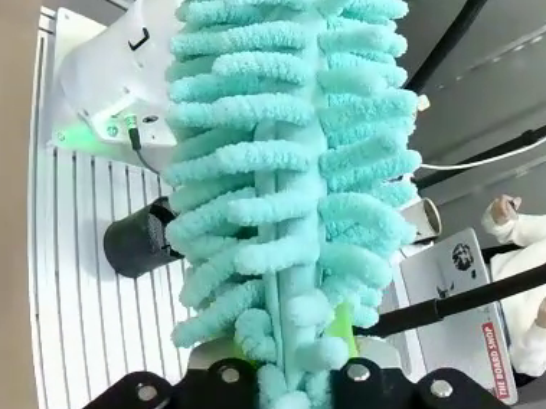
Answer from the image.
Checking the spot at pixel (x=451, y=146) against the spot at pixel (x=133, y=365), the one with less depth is the spot at pixel (x=133, y=365).
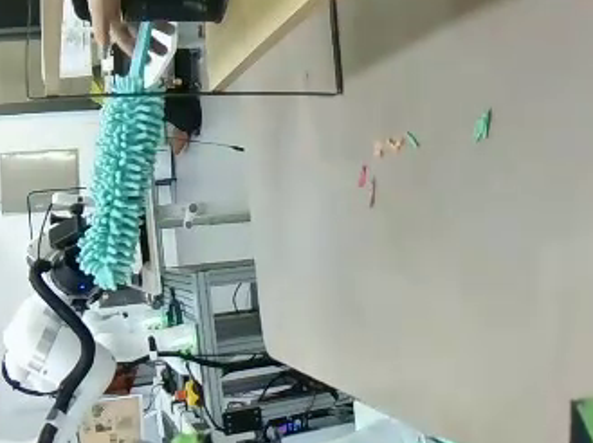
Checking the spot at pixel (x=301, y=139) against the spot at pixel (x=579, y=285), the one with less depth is the spot at pixel (x=579, y=285).
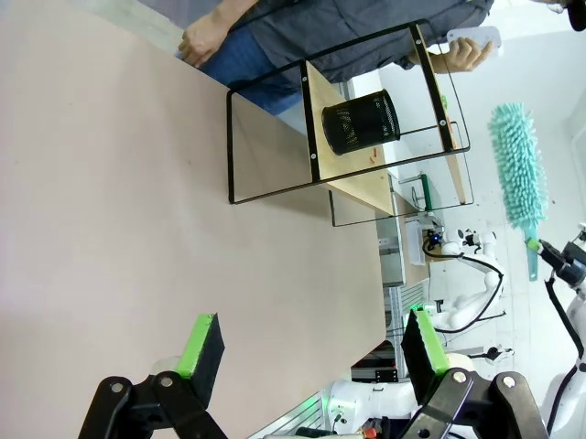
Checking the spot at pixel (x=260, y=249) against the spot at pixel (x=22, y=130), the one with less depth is the spot at pixel (x=22, y=130).
